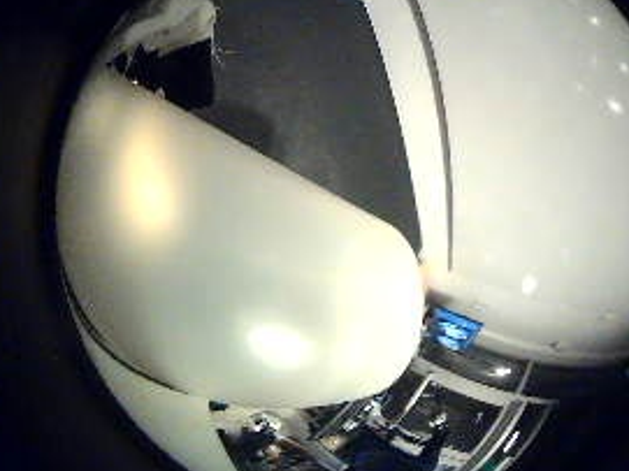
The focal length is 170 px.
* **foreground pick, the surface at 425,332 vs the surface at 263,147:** surface at 263,147
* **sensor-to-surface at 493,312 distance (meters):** 0.639
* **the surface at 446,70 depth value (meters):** 0.231
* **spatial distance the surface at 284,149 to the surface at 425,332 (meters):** 1.549
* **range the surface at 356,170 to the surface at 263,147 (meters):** 0.223
